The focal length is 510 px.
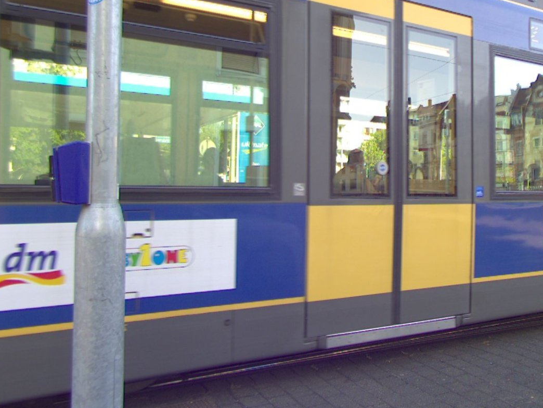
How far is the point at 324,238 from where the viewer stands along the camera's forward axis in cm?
350

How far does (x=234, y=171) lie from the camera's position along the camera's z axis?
3198 mm

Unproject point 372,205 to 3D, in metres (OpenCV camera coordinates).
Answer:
(0.73, 0.01, 3.64)

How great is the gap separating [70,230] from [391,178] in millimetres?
2750

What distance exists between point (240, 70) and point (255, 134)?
395 millimetres

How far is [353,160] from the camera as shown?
359cm

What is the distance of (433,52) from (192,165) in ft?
6.91

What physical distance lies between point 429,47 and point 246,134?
66.9 inches

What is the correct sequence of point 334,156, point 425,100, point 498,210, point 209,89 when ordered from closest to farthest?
point 209,89 → point 334,156 → point 425,100 → point 498,210

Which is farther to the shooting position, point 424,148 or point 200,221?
point 424,148

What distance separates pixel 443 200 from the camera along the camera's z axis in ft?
13.0

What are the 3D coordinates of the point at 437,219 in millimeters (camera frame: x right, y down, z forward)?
(1299, 114, 3904)

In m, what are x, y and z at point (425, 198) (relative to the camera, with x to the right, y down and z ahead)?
(1.20, -0.04, 3.87)

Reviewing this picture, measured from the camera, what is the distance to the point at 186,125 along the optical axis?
3.07m

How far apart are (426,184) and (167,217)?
1.96 meters

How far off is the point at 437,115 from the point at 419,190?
0.59m

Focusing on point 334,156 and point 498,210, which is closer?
point 334,156

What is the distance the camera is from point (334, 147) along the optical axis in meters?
3.60

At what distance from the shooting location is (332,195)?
11.3 ft

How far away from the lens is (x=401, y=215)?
376 centimetres

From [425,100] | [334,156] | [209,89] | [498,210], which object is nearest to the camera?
[209,89]

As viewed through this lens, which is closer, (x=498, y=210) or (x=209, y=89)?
(x=209, y=89)

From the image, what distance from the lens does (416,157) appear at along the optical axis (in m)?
3.93
